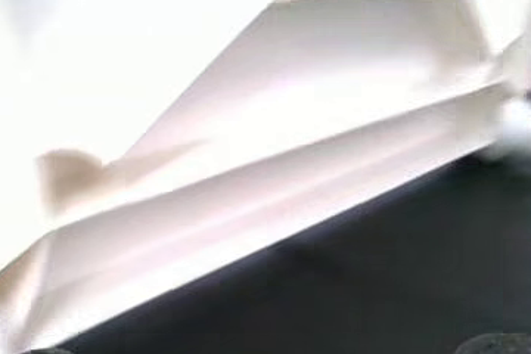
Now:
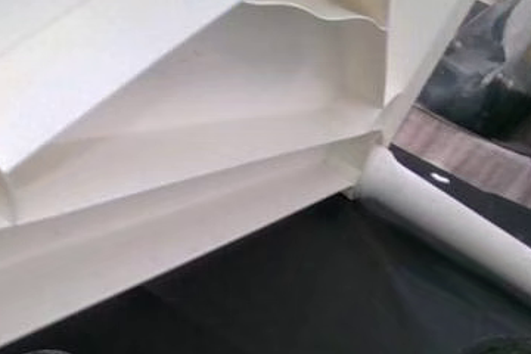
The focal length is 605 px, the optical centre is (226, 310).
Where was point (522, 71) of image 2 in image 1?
out of view
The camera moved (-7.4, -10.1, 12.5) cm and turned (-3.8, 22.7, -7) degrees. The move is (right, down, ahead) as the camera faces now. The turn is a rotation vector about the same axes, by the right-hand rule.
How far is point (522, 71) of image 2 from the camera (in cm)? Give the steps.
Match in image 1: out of view, so can't triangulate
Estimated depth ≈ 105.4 cm
